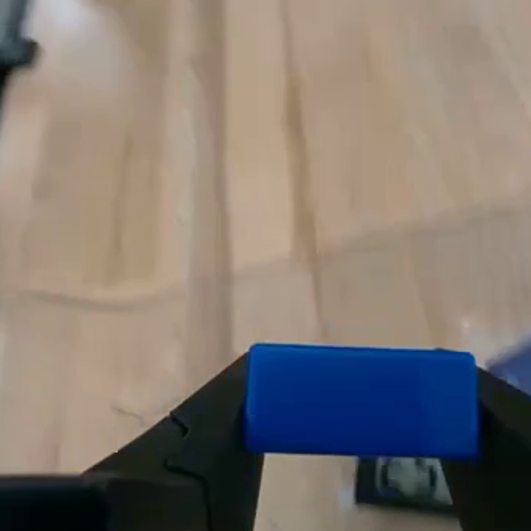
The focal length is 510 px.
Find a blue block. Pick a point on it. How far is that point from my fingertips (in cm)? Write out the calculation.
Where the fingertips would meet: pixel (345, 370), depth ≈ 10.9 cm
Blue block: pixel (351, 401), depth ≈ 7.4 cm
Forward = object depth - fingertip depth = 7.4 - 10.9 = -3.5 cm
Right of the fingertips ≈ -0.3 cm
Down from the fingertips ≈ -0.2 cm
Straight-line distance = √(forward² + right² + down²) = √((-3.5)² + (-0.3)² + (-0.2)²) = 3.5 cm
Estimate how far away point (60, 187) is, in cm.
32.7
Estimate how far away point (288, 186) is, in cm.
28.0
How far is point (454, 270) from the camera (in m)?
0.23
